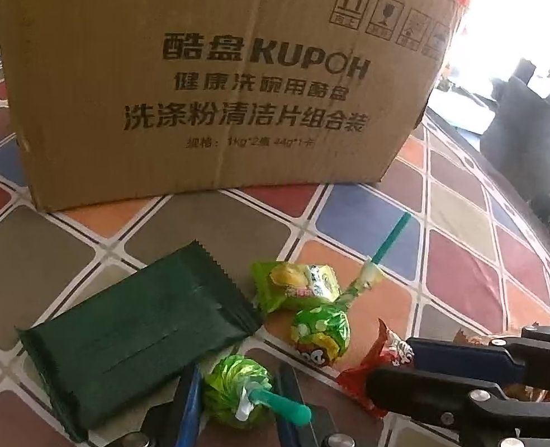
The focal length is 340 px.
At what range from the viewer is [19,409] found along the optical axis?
0.087 metres

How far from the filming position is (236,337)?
128 mm

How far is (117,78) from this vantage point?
122 millimetres

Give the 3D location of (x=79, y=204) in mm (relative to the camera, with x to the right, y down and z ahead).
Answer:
(-101, -14, 160)

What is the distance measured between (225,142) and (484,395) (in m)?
0.157

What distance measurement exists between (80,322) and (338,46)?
0.543ft

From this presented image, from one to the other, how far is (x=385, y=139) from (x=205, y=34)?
0.436 ft

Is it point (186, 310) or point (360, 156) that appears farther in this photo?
point (360, 156)

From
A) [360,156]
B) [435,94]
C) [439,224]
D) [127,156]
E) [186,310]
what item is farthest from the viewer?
[435,94]

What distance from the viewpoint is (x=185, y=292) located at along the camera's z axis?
136 mm

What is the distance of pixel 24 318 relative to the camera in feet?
0.374

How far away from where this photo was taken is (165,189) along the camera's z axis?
17.9 centimetres

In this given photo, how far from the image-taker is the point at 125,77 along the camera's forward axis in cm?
12.3

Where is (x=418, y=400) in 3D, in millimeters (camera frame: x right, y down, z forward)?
(51, 57, 98)

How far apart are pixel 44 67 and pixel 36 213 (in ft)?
0.289

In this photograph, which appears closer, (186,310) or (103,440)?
(103,440)

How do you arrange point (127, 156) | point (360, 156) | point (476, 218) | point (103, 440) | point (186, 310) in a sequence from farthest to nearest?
point (476, 218)
point (360, 156)
point (127, 156)
point (186, 310)
point (103, 440)

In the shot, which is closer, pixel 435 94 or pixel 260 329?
pixel 260 329

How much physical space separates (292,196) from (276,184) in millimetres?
12

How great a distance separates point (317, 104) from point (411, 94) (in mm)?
63

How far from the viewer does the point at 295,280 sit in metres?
0.145

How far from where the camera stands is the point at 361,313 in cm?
16.2

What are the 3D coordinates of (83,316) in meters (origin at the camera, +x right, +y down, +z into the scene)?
(-0.074, 0.034, 0.114)
